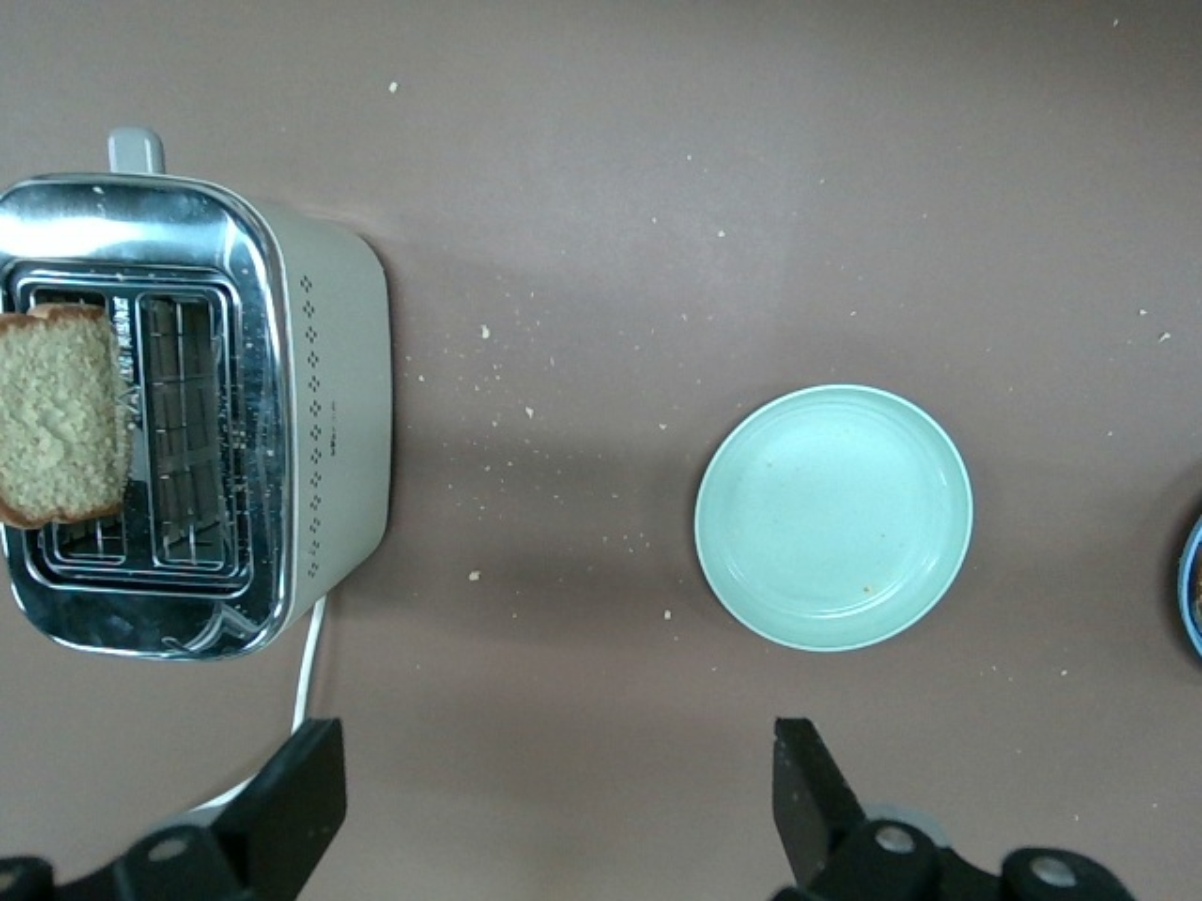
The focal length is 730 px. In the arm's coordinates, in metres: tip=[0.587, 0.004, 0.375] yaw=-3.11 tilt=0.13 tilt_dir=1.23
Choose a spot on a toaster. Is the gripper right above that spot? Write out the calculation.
Toaster: pixel (248, 308)
Spot straight below the gripper: (617, 435)
Offset right in the picture ≈ -0.169 m
Offset up in the picture ≈ 0.097 m
Picture right, in the arm's axes = (cos(yaw), sin(yaw)) = (cos(-3.11), sin(-3.11)) = (-1.000, -0.032)
Picture up, in the arm's axes = (-sin(yaw), cos(yaw)) = (0.032, -1.000)
Move = offset right × picture right + offset up × picture up = -0.169 × (-1.000, -0.032) + 0.097 × (0.032, -1.000) = (0.172, -0.092) m
New position = tip + move = (0.587, 0.004) + (0.172, -0.092) = (0.759, -0.088) m
Length of the move = √(0.172² + (-0.092)²) = 0.195 m
Lined up (within 0.02 m)? 0.195 ≥ 0.02, so no
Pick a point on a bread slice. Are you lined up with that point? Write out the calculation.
Bread slice: pixel (64, 436)
Spot straight below the gripper: (617, 435)
Offset right in the picture ≈ -0.262 m
Offset up in the picture ≈ 0.038 m
Picture right, in the arm's axes = (cos(yaw), sin(yaw)) = (cos(-3.11), sin(-3.11)) = (-1.000, -0.032)
Picture up, in the arm's axes = (-sin(yaw), cos(yaw)) = (0.032, -1.000)
Move = offset right × picture right + offset up × picture up = -0.262 × (-1.000, -0.032) + 0.038 × (0.032, -1.000) = (0.263, -0.030) m
New position = tip + move = (0.587, 0.004) + (0.263, -0.030) = (0.850, -0.026) m
Length of the move = √(0.263² + (-0.030)²) = 0.265 m
Lined up (within 0.02 m)? 0.265 ≥ 0.02, so no
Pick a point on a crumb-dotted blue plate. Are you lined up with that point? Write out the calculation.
Crumb-dotted blue plate: pixel (832, 524)
Spot straight below the gripper: (617, 435)
Offset right in the picture ≈ 0.159 m
Offset up in the picture ≈ -0.069 m
Picture right, in the arm's axes = (cos(yaw), sin(yaw)) = (cos(-3.11), sin(-3.11)) = (-1.000, -0.032)
Picture up, in the arm's axes = (-sin(yaw), cos(yaw)) = (0.032, -1.000)
Move = offset right × picture right + offset up × picture up = 0.159 × (-1.000, -0.032) + (-0.069) × (0.032, -1.000) = (-0.161, 0.064) m
New position = tip + move = (0.587, 0.004) + (-0.161, 0.064) = (0.426, 0.068) m
Length of the move = √((-0.161)² + 0.064²) = 0.173 m
Lined up (within 0.02 m)? 0.173 ≥ 0.02, so no
